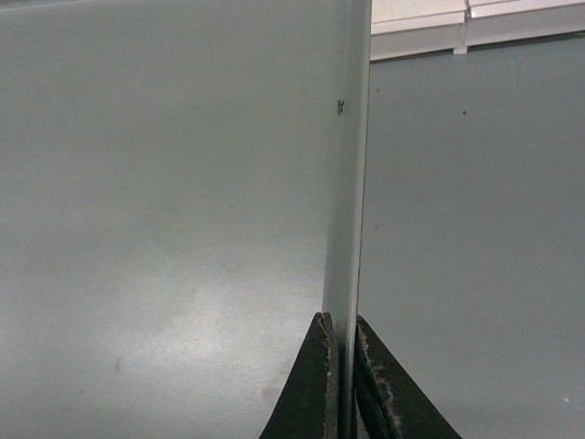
Q1. For this image, determine the depth of the point at (x=275, y=317). I need it in inches. Digits only.
A1. 4

Q2. How far is it from the point at (x=513, y=7) over to the point at (x=168, y=87) in inches? Digits only.
A2. 52

Q3. In the actual world, the point at (x=15, y=55) is how far from the point at (x=275, y=317) in inches? Digits only.
A3. 7

